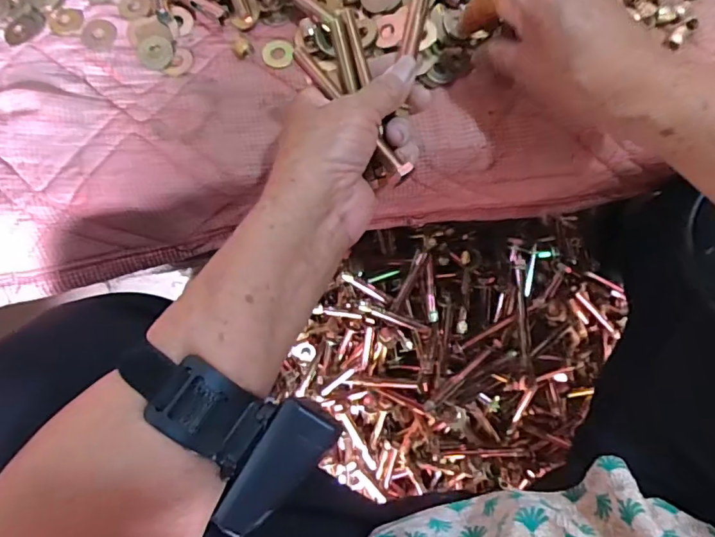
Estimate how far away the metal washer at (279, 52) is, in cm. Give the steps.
Endpoints: (261, 54), (292, 54)
Actual size ≈ 2.4 cm
Apparent size = 292 - 261 = 31 px
Focal length ≈ 490 px
Depth = focal length * actual size / apparent size = 490 * 2.4 / 31 = 37.9 cm
